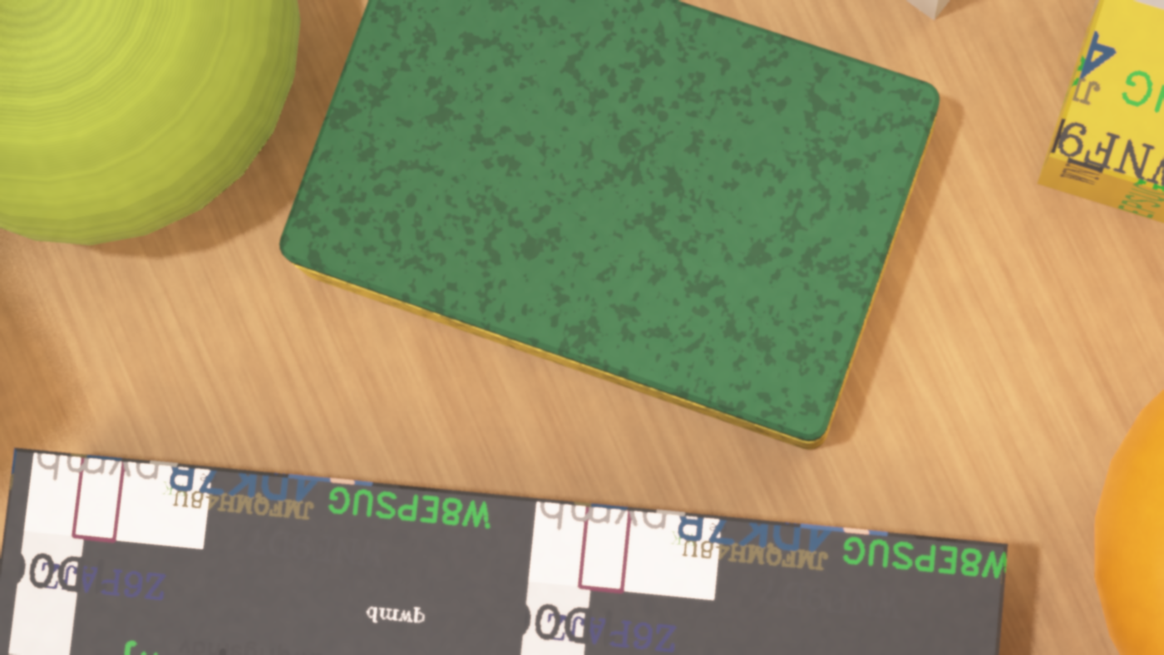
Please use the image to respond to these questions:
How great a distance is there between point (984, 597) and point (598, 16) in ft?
0.439

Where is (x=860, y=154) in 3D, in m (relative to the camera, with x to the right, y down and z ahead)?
(0.053, -0.033, 0.512)

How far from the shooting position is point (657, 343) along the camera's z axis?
51.1cm

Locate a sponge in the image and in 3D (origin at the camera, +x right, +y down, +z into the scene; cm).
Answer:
(619, 194), at (0.7, -2.6, 51.5)

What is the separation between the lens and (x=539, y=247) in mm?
515

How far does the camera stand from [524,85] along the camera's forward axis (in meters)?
0.519

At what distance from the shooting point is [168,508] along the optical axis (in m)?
0.502

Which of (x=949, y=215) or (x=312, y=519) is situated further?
(x=949, y=215)

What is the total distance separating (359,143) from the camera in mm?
520

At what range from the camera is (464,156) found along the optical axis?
1.701 feet

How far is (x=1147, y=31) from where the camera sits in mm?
506

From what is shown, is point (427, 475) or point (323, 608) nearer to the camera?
point (323, 608)

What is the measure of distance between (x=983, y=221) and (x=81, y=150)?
178 millimetres

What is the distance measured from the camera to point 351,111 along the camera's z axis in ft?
1.711

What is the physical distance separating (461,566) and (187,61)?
10.5cm

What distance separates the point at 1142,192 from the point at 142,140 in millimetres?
188

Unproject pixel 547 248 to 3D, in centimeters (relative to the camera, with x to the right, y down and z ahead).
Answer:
(-0.7, -1.5, 51.5)
